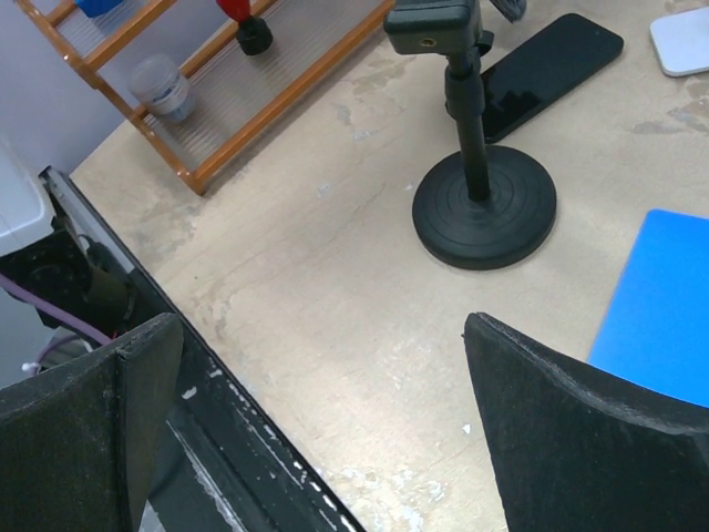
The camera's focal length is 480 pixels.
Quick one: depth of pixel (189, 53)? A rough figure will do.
approximately 65 cm
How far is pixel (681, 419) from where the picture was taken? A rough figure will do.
approximately 7 cm
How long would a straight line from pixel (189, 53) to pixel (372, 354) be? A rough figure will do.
approximately 51 cm
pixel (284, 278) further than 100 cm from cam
no
